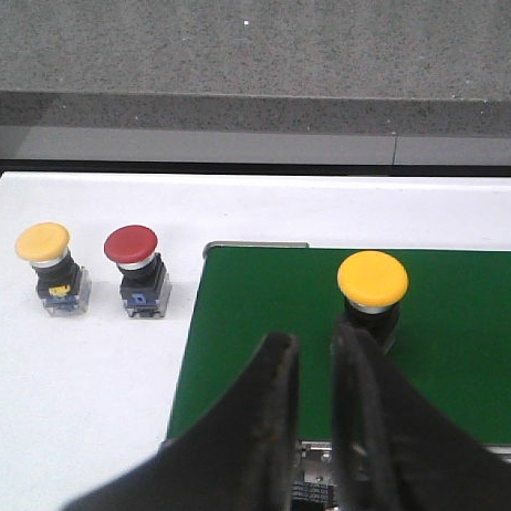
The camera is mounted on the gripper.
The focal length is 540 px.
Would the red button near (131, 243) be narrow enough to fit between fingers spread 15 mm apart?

No.

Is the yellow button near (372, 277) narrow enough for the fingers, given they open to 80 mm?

Yes.

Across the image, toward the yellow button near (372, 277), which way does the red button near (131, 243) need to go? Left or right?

Right.

